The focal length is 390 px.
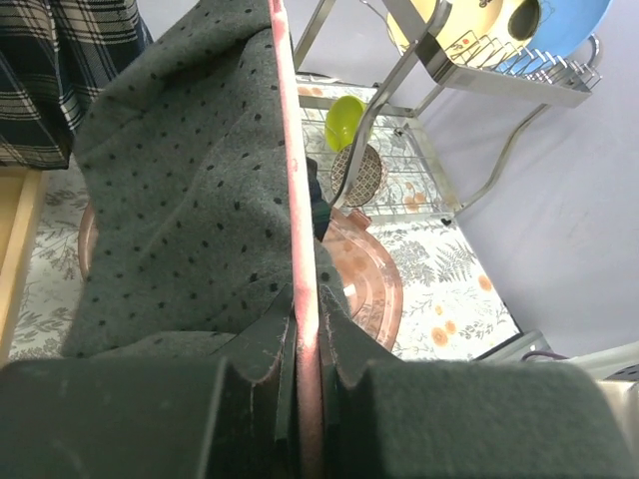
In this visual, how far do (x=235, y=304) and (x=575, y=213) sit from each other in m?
0.808

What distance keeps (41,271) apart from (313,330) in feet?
1.692

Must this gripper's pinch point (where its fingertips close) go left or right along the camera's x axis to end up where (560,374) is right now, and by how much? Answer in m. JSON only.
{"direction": "right", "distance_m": 0.023}

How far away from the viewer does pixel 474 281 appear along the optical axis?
861mm

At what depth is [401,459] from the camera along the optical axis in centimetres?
3.2

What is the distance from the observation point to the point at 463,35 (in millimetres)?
507

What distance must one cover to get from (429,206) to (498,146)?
0.634 ft

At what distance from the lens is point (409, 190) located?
2.994 feet

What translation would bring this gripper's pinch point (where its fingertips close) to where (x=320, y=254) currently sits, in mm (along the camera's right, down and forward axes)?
(5, -13, 19)

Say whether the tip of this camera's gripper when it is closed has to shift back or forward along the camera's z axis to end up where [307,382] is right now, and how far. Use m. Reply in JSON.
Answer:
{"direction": "back", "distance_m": 0.056}

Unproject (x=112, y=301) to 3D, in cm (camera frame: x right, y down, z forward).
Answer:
(-12.0, 3.5, 23.4)

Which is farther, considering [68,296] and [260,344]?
[68,296]

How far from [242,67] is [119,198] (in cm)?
12.5

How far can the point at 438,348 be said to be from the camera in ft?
2.367

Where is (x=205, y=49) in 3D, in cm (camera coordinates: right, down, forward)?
(-6.3, -11.4, 22.9)

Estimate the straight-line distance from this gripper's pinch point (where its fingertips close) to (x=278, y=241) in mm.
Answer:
30

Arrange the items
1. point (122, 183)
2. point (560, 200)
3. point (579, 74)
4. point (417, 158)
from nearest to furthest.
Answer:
point (122, 183)
point (579, 74)
point (560, 200)
point (417, 158)

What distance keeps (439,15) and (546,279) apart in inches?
25.08

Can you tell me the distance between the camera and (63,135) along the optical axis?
453mm

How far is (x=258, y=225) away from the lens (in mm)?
175

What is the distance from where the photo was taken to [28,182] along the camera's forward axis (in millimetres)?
481

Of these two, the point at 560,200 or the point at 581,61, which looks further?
the point at 560,200

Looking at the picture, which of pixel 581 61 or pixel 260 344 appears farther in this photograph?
pixel 581 61

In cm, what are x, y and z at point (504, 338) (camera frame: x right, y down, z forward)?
(40.6, 20.1, 81.7)

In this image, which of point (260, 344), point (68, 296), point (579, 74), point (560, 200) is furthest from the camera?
point (560, 200)

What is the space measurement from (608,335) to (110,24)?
3.086 feet

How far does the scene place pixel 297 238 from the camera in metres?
0.113
